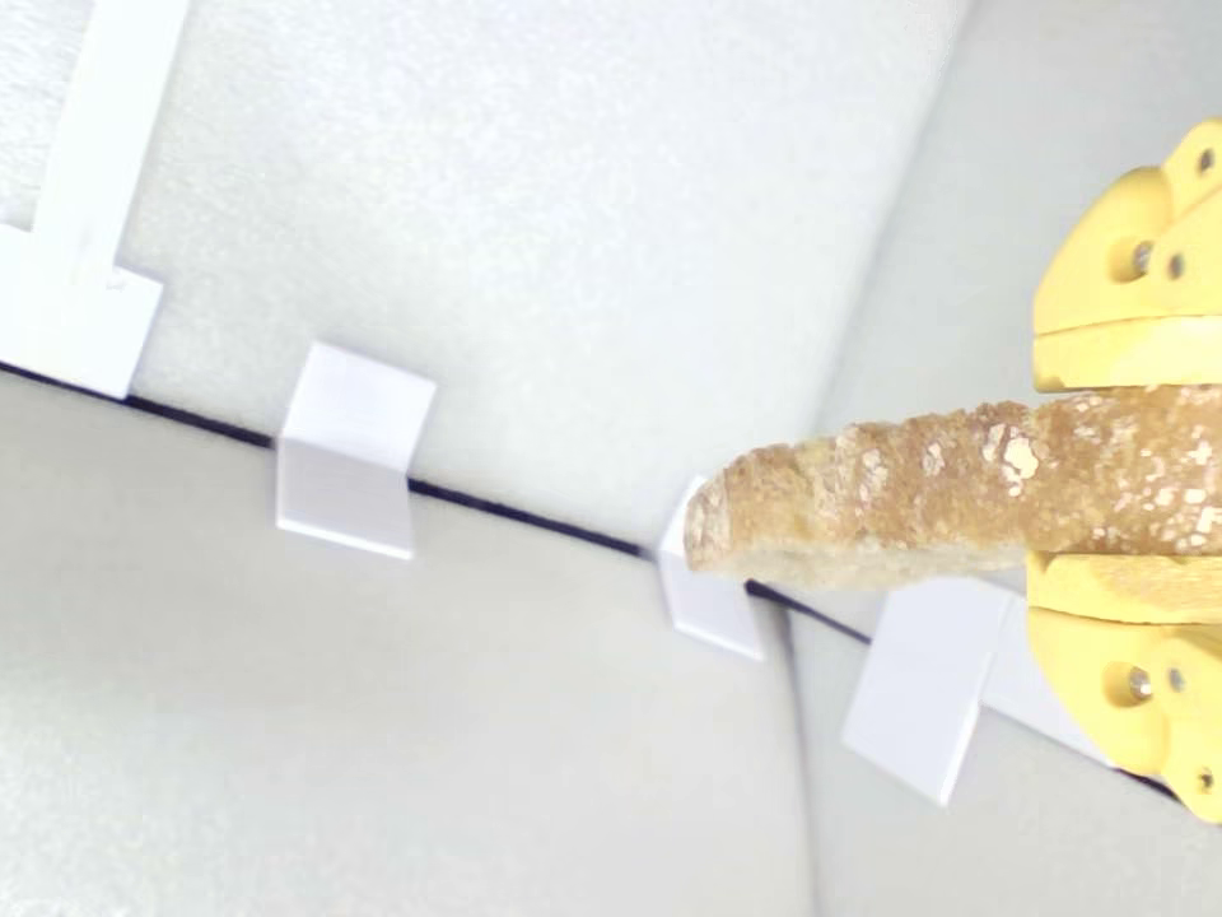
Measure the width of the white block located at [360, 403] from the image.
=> It measures about 7.1 cm.
